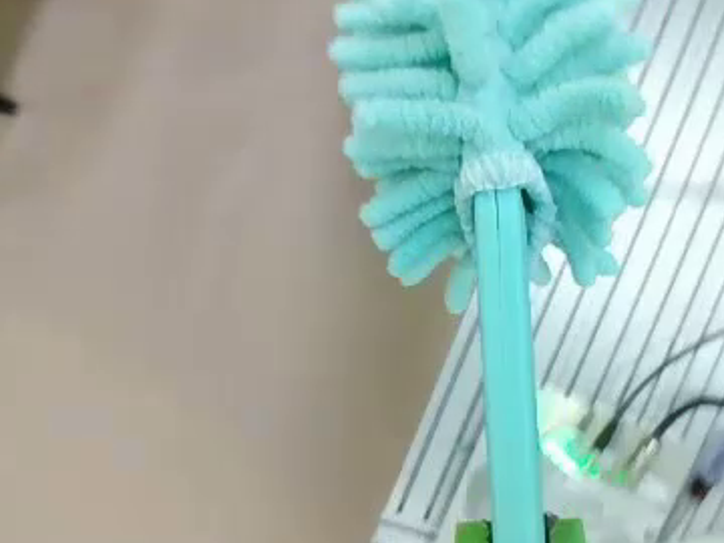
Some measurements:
What is the true 3D distance from pixel [186, 533] to pixel [246, 29] in inches? Format: JSON
=> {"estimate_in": 15.9}
What distance is there between pixel [71, 497] and pixel [282, 29] in inches? Format: JSON
=> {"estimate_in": 16.2}
Tell me how far into the scene pixel [186, 533] sits, measured from the camera. Use inches. Format: JSON
=> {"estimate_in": 22.4}
In terms of depth, which comes first from the camera: pixel [246, 29] or pixel [548, 475]? Format: JSON
=> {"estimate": "pixel [246, 29]"}
Where along the depth axis is pixel [71, 497], counting from the camera in inches? Format: JSON
=> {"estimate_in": 22.1}
